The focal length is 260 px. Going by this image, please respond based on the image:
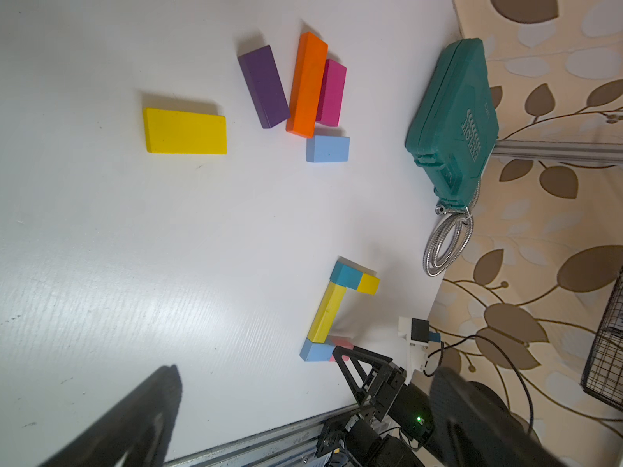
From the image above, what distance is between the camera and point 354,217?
39.6 centimetres

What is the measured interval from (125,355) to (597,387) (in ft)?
2.550

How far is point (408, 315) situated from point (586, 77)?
552mm

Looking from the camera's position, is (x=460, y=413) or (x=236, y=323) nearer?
(x=460, y=413)

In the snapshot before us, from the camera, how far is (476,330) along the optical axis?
0.715 meters

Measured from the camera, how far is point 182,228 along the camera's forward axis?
233mm

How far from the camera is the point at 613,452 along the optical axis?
521 mm

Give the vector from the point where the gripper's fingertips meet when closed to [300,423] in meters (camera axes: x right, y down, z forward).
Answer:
(-0.017, 0.252, 0.349)

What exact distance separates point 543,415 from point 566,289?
10.65 inches

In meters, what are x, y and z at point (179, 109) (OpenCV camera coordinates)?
(-0.107, -0.094, 0.208)

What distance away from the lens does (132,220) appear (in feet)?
0.677

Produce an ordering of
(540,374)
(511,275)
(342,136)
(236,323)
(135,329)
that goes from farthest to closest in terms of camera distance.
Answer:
1. (511,275)
2. (540,374)
3. (342,136)
4. (236,323)
5. (135,329)

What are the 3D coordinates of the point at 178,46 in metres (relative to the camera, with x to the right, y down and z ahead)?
(-0.102, -0.135, 0.198)

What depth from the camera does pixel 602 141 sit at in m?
0.613

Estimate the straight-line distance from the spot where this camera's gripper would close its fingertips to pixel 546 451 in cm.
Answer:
6.6

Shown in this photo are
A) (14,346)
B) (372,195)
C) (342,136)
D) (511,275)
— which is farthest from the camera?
(511,275)

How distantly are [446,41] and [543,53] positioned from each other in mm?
199

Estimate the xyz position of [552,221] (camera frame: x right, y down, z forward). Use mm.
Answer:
(607, -29, 667)

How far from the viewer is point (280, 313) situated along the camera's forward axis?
0.346 metres

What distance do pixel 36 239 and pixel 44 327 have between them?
0.209 feet

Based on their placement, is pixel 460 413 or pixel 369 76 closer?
pixel 460 413

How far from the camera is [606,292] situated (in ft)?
1.893

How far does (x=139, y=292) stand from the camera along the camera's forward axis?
0.224 m

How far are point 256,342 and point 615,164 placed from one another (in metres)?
0.873

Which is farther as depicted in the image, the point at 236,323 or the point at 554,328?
the point at 554,328

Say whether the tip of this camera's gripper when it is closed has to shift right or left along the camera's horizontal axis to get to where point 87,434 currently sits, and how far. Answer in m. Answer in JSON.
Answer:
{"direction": "left", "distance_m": 0.053}

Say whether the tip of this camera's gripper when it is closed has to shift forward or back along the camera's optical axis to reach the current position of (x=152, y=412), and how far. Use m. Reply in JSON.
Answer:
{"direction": "back", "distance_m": 0.018}
